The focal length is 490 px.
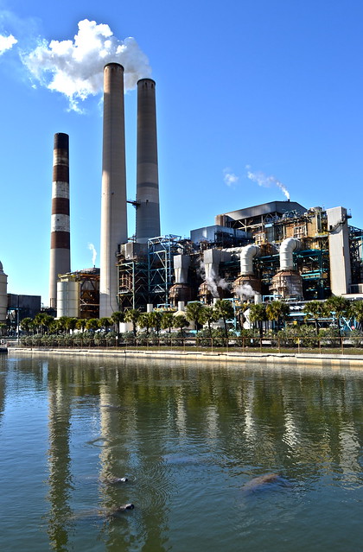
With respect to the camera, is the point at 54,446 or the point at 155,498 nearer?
the point at 155,498

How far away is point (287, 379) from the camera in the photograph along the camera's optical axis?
1737 inches

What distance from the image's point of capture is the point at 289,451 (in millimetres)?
19984

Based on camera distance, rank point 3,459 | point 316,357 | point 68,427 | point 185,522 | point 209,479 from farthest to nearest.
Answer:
point 316,357
point 68,427
point 3,459
point 209,479
point 185,522

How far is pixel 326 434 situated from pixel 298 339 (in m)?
40.0

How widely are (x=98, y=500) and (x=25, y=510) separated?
2.14m

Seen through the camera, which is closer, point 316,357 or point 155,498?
point 155,498

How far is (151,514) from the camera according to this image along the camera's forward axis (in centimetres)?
1411

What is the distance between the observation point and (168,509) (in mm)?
14539

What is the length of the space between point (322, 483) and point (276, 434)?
6.67 m

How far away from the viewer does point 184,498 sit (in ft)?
50.2

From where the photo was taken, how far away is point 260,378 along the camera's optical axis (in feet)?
149

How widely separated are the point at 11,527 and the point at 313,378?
34.6m

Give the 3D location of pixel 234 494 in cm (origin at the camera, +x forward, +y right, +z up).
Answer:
(1539, 165, -680)

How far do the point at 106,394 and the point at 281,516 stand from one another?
89.0ft

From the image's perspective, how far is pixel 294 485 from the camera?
1608 centimetres

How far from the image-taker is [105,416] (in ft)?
94.9

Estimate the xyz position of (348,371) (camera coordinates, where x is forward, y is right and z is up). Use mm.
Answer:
(48812, 16496, -9378)

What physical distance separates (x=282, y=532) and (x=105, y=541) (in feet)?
14.9

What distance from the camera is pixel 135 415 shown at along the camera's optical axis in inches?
1153

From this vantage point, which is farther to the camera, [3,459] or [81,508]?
[3,459]

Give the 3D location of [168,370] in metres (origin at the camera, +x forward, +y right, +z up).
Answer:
(58.19, -1.47, -11.08)

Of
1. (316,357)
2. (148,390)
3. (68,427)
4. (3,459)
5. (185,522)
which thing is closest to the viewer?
(185,522)
